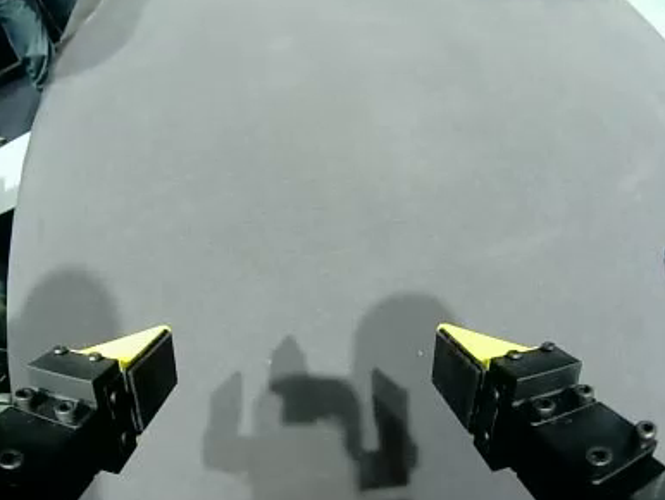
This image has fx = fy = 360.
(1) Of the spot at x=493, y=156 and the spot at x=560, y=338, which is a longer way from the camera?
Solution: spot at x=493, y=156
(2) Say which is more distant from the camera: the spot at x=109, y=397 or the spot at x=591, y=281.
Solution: spot at x=591, y=281
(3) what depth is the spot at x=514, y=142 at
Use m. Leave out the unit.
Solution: 0.284
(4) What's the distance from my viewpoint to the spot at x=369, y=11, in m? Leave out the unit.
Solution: 0.352
